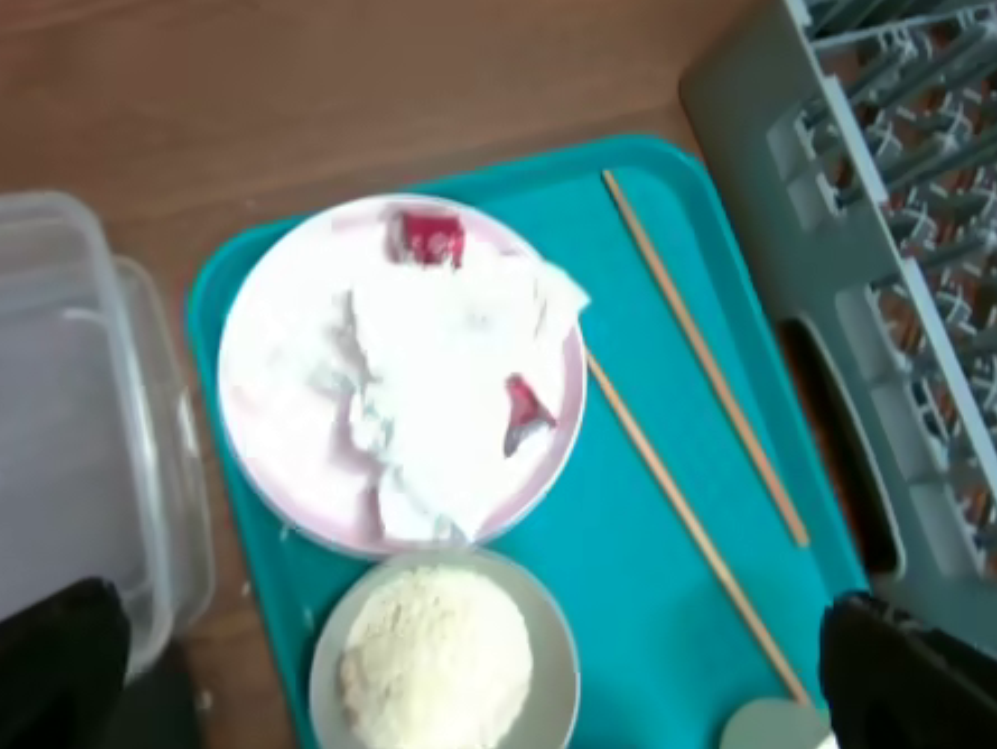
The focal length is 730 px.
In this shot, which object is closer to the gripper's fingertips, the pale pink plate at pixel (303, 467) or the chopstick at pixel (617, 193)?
pale pink plate
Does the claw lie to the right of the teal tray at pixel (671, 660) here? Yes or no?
No.
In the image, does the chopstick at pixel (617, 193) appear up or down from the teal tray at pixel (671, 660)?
up
